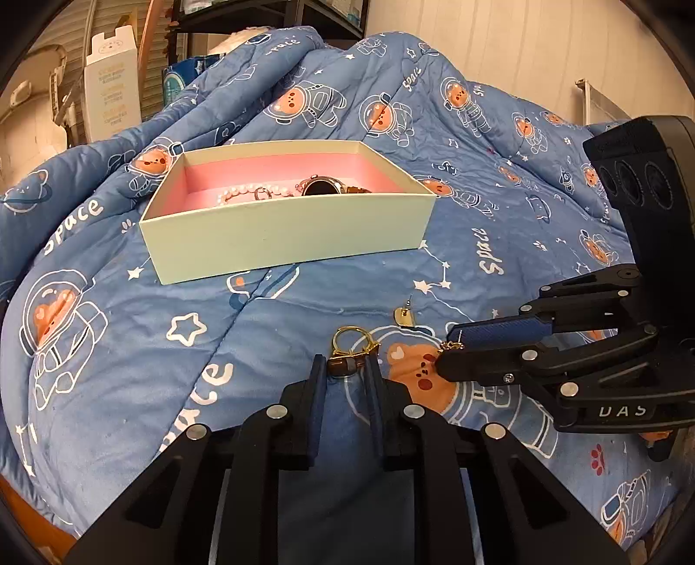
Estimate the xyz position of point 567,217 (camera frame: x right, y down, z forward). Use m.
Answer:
(0.375, -0.127, 0.322)

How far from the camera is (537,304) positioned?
4.83 inches

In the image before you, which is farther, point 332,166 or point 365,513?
point 332,166

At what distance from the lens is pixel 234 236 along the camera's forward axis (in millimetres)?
146

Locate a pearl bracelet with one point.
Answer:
(242, 190)

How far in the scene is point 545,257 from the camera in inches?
9.26

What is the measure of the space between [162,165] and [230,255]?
189 millimetres

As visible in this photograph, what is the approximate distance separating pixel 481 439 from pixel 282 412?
6.3cm

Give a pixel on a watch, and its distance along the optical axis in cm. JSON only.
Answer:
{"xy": [321, 186], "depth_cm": 20.0}

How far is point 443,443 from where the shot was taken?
6.2cm

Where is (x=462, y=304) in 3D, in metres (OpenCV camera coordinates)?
(0.079, 0.008, 0.171)

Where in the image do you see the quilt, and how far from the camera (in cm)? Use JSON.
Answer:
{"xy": [304, 108], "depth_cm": 29.6}

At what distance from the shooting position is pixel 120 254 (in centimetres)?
15.1

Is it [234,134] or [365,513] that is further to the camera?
[234,134]

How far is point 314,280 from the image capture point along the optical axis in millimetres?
168

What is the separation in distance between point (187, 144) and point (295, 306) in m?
0.253

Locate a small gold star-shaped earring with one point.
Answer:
(451, 346)

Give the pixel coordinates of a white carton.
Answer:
(110, 83)

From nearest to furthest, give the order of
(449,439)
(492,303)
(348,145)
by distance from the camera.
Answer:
(449,439)
(492,303)
(348,145)

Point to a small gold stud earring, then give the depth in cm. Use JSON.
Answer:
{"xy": [404, 315], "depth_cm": 15.7}

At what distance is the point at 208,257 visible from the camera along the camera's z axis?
148 millimetres

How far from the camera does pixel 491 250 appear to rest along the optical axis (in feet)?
0.729

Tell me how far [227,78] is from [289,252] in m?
0.394
